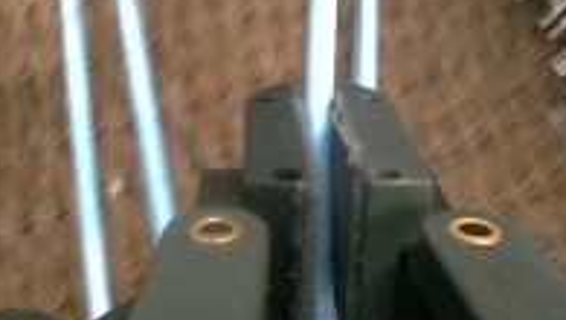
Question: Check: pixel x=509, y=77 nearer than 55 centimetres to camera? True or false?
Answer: true

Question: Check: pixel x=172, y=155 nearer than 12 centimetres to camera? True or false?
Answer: false

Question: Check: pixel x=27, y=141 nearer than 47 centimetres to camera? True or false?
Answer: true

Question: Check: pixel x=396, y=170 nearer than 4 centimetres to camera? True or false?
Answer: false

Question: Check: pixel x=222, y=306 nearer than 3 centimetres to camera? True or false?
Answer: false

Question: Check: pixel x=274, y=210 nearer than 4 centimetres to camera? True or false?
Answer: false

